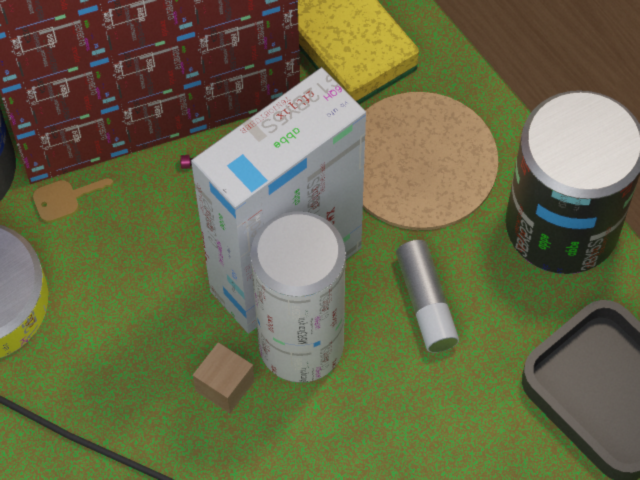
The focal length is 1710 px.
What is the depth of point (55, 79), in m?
1.033
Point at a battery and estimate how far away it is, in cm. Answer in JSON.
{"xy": [427, 296], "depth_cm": 106.6}
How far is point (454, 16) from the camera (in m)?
2.154
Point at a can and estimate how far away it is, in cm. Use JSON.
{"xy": [299, 295], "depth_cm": 94.6}
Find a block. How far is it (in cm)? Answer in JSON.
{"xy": [223, 378], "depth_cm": 103.6}
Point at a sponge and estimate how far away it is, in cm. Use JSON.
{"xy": [355, 44], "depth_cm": 114.6}
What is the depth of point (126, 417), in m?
1.052
